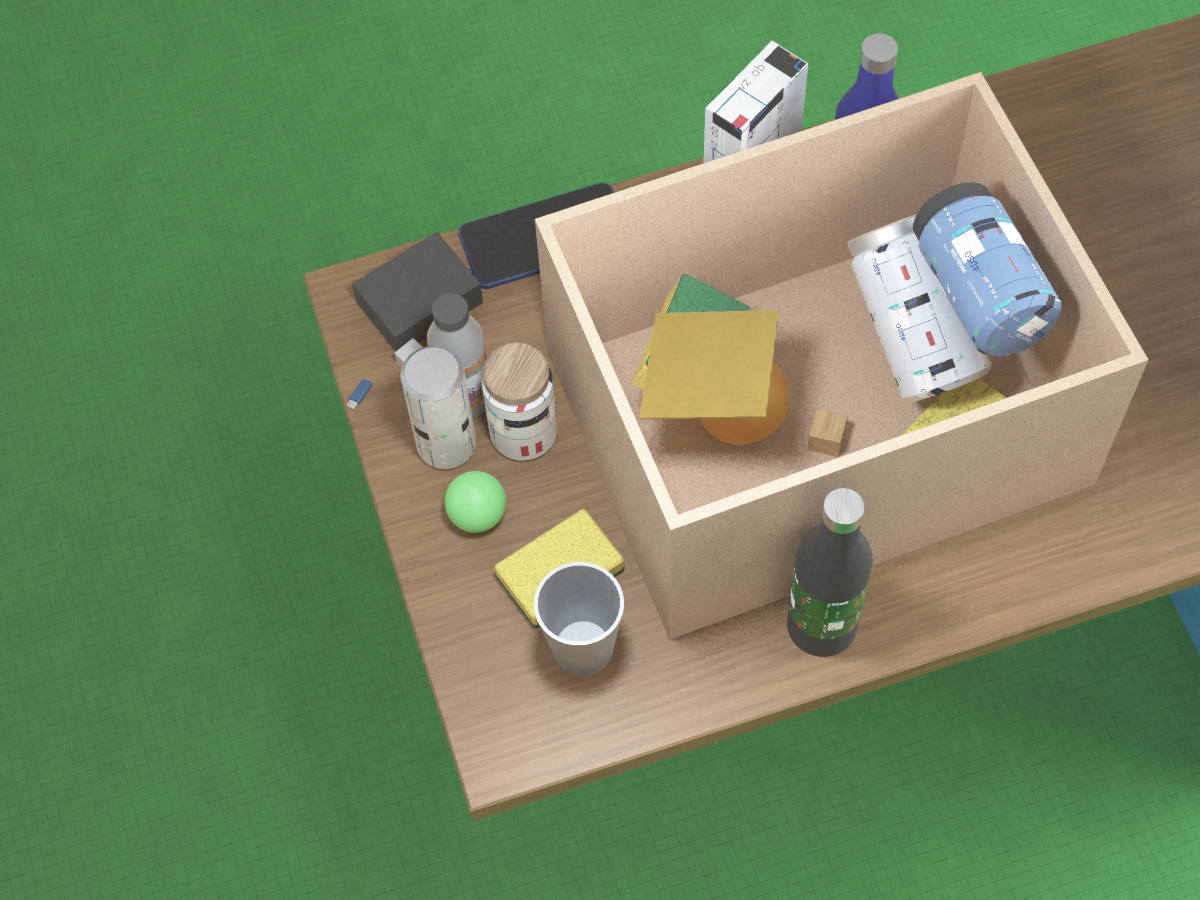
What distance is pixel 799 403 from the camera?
182.2 cm

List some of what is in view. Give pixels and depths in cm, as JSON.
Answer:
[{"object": "cup", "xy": [580, 615], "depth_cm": 172.2}, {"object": "jar", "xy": [913, 314], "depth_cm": 171.8}]

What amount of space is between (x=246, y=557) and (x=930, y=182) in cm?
123.9

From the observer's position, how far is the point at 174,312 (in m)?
2.896

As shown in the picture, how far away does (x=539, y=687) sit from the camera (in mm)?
1708

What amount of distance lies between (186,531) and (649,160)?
86.5cm

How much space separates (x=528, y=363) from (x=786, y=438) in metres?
0.250

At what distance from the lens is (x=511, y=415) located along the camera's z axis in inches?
67.95

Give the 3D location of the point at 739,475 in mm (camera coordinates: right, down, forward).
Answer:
(123, 22, 1791)

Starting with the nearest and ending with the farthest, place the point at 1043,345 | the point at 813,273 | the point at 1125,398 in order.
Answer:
the point at 1125,398
the point at 1043,345
the point at 813,273

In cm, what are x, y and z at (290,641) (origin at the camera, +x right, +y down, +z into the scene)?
(-40.4, 25.0, 266.1)

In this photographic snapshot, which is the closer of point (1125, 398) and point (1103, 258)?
point (1125, 398)

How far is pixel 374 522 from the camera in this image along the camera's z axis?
273.7 centimetres

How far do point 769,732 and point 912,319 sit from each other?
38.90 inches

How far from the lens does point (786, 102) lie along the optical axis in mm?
1778

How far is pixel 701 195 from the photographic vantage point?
5.587 feet

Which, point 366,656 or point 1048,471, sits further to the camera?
point 366,656

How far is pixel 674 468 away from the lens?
5.891 feet
